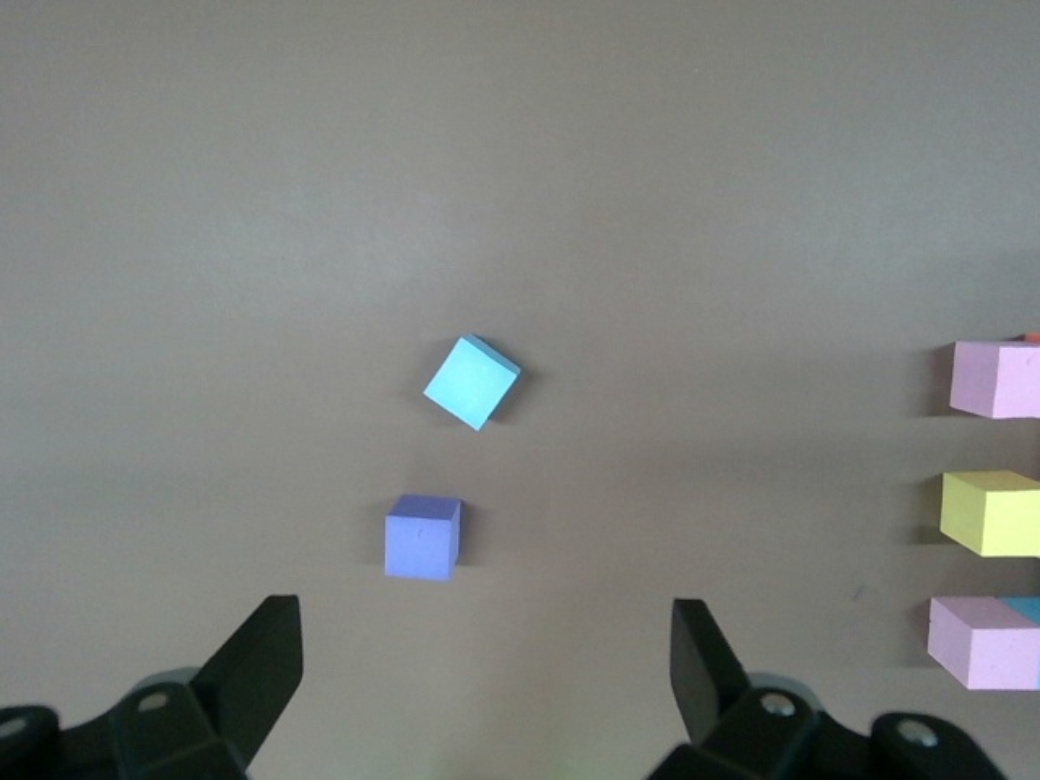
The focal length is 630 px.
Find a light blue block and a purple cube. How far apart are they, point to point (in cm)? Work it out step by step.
Light blue block: pixel (475, 377), depth ≈ 54.8 cm
Purple cube: pixel (420, 520), depth ≈ 57.4 cm
Gap across the image ≈ 14.0 cm
Depth gap = 57.4 - 54.8 = 2.6 cm
Straight-line distance = √(gap across the image² + depth gap²) = √(14.0² + 2.6²) = 14.2 cm
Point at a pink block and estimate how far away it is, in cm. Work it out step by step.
Location: (987, 642)
Opposite edges: (983, 598), (983, 688)
Apparent span = 688 - 598 = 90 px
Physical span ≈ 8.2 cm
Distance from the camera = focal length · physical span / apparent span = 630 · 8.2 / 90 = 57.4 cm
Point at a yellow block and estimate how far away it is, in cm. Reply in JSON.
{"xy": [992, 507], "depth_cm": 54.0}
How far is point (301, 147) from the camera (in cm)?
58.1
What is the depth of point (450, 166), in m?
0.577
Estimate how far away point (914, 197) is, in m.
0.560
